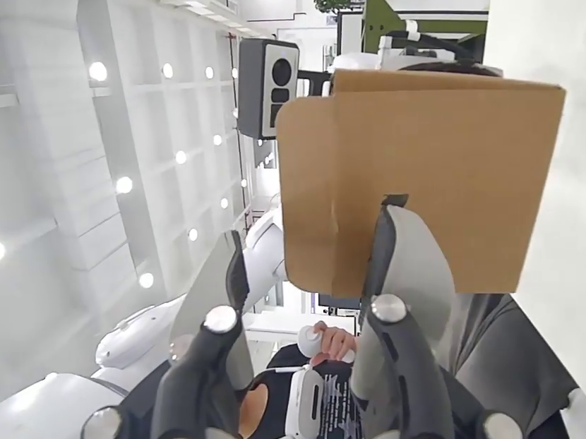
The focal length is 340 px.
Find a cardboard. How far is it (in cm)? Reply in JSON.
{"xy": [467, 145], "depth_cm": 11.6}
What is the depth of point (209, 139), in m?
5.582
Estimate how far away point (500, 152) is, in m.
0.116
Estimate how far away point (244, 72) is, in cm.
22.9
